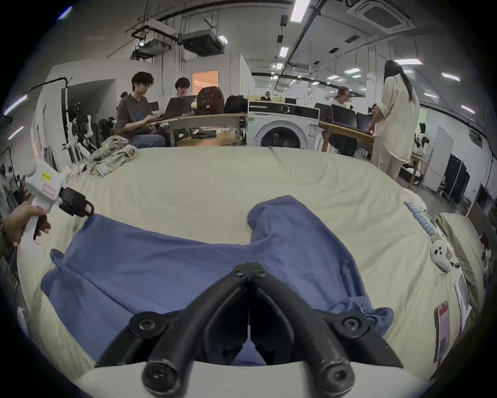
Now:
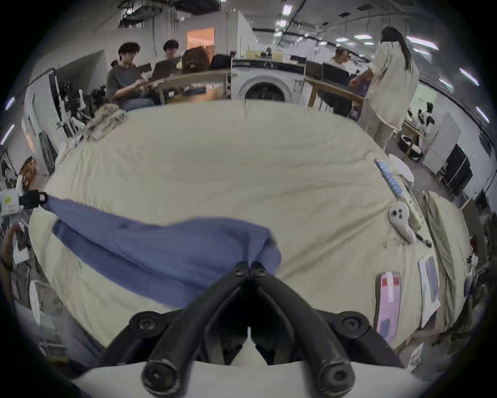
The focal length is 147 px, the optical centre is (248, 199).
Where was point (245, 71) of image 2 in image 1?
[262, 115]
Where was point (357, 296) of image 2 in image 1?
out of view
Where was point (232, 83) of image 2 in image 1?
[248, 127]
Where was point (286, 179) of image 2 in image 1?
[360, 246]
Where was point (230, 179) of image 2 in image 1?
[308, 255]
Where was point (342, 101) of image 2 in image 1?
[347, 141]
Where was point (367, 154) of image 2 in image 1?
[398, 198]
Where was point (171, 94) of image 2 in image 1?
[181, 135]
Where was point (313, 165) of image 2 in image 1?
[372, 223]
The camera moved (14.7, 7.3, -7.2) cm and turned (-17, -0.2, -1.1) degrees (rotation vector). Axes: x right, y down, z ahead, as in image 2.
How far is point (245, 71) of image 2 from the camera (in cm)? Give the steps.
Same point in image 1: (262, 115)
Lens distortion: too large to triangulate
Estimated depth ≈ 87.0 cm
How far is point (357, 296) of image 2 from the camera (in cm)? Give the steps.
Same point in image 1: out of view, so can't triangulate
Estimated depth ≈ 17.5 cm
